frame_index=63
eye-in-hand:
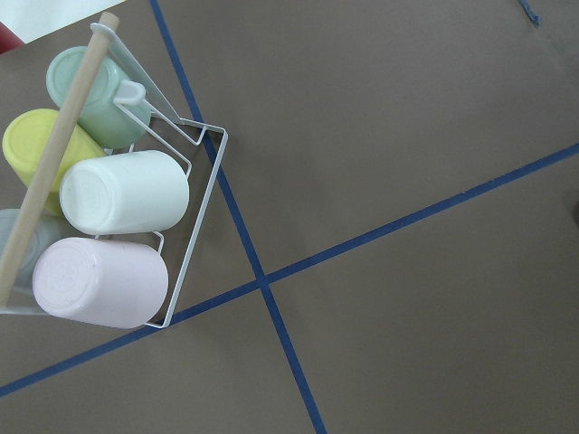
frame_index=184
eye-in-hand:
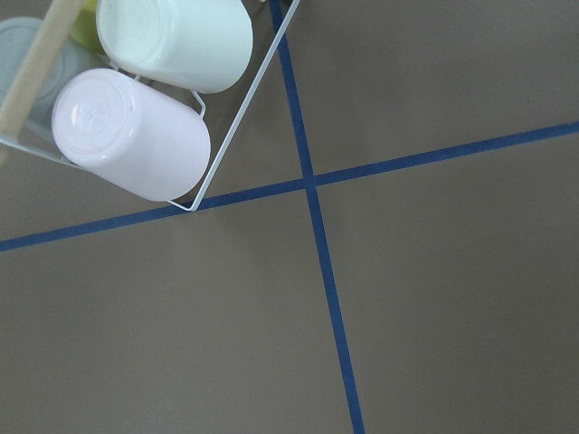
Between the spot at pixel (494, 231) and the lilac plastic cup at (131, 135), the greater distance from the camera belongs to the spot at pixel (494, 231).
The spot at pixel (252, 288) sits 39 centimetres from the camera.
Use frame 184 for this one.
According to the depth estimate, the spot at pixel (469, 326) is 37 centimetres from the camera.
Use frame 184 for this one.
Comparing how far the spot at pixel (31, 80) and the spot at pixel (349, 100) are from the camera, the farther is the spot at pixel (349, 100).
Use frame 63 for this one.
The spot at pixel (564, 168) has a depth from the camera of 44 centimetres.
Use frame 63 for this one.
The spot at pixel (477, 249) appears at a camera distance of 44 centimetres.
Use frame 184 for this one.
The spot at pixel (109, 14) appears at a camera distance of 24 centimetres.
